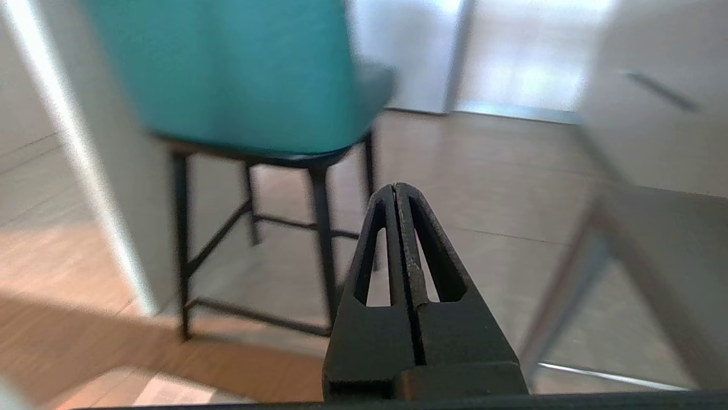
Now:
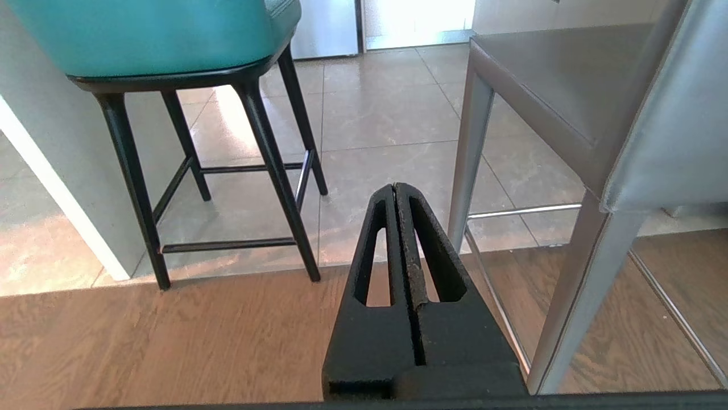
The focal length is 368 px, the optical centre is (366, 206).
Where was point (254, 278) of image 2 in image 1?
[276, 356]
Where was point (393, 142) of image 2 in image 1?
[463, 225]
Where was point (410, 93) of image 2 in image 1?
[492, 169]
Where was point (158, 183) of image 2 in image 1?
[213, 218]
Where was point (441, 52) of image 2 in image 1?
[536, 129]
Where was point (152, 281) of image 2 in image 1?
[174, 326]
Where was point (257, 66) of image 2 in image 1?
[334, 155]
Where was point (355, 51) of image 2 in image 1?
[442, 110]
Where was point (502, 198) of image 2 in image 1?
[580, 332]
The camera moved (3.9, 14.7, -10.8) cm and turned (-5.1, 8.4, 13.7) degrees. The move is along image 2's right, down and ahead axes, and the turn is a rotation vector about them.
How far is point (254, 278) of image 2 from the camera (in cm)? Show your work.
In image 1: (276, 356)
Lens distortion: small
Corrected for the turn = (276, 356) rotated by (5.1, -8.4, -13.7) degrees = (256, 348)
Disparity in y = 348 − 278 = 70 px
Pixels from centre = 348 − 206 = 142 px
Depth = (focal length × move down − pixels from centre × move ahead) ÷ disparity = (368 × 14.7 − 142 × (-10.8)) ÷ 70 = (5409.6 − (-1533.6)) ÷ 70 = 6943.2 ÷ 70 = 99.2 cm
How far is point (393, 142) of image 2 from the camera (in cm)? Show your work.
In image 1: (463, 225)
Lens distortion: small
Corrected for the turn = (463, 225) rotated by (5.1, -8.4, -13.7) degrees = (405, 176)
Disparity in y = 176 − 142 = 34 px
Pixels from centre = 176 − 206 = -30 px
Depth = (focal length × move down − pixels from centre × move ahead) ÷ disparity = (368 × 14.7 − (-30) × (-10.8)) ÷ 34 = (5409.6 − 324) ÷ 34 = 5085.6 ÷ 34 = 149.6 cm
